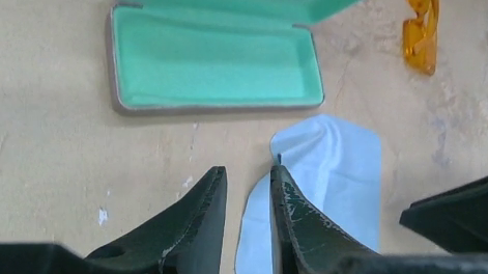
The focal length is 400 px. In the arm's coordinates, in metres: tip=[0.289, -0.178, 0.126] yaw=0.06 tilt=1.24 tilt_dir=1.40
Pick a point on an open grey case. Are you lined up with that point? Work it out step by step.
Open grey case: at (213, 51)
Where the gripper would land if lowered straight down: (144, 202)
Error right in the picture ≈ 0.036 m
Error up in the picture ≈ 0.105 m
Picture right, in the arm's axes = (cos(yaw), sin(yaw)) = (cos(0.06), sin(0.06)) = (0.998, 0.060)
Picture up, in the arm's axes = (-sin(yaw), cos(yaw)) = (-0.060, 0.998)
Move = error right × picture right + error up × picture up = 0.036 × (0.998, 0.060) + 0.105 × (-0.060, 0.998) = (0.030, 0.107) m
Goal = tip + move = (0.289, -0.178) + (0.030, 0.107) = (0.319, -0.071) m
Length of the move = √(0.030² + 0.107²) = 0.111 m
Lined up (within 0.02 m)? 0.111 ≥ 0.02, so no
